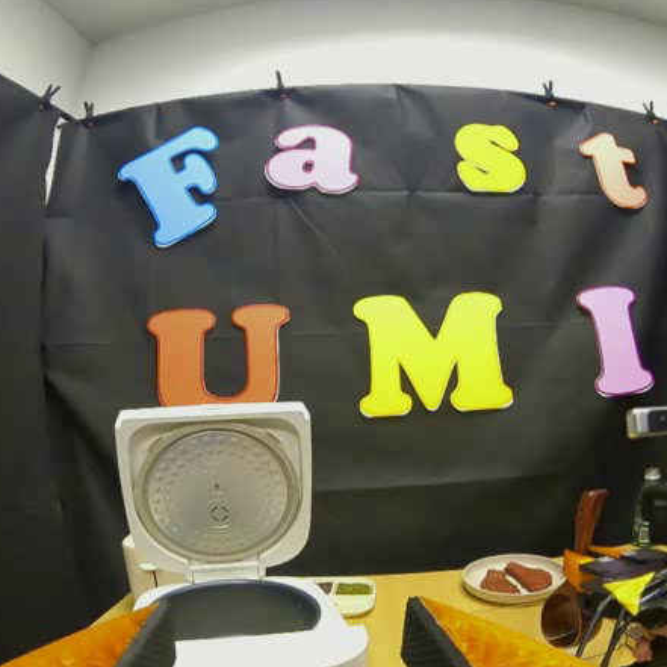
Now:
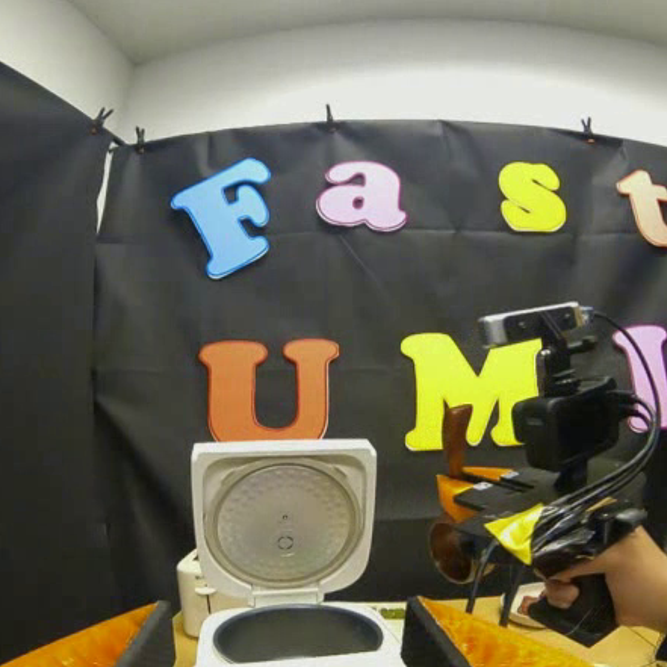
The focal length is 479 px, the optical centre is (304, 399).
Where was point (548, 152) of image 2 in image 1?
[507, 114]
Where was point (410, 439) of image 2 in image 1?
[365, 405]
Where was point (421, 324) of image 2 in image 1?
[374, 286]
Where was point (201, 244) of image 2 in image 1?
[149, 214]
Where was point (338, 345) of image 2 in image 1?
[288, 310]
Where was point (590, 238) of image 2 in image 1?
[552, 198]
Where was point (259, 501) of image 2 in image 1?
[188, 469]
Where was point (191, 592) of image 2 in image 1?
[137, 569]
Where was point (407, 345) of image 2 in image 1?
[360, 308]
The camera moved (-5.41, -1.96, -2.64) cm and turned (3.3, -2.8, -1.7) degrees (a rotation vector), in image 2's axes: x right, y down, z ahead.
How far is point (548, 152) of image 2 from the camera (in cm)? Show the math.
Match in image 1: (507, 114)
Lens distortion: too large to triangulate
Estimated depth ≈ 102.8 cm
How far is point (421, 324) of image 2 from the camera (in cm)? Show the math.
Match in image 1: (374, 286)
Lens distortion: too large to triangulate
Estimated depth ≈ 104.9 cm
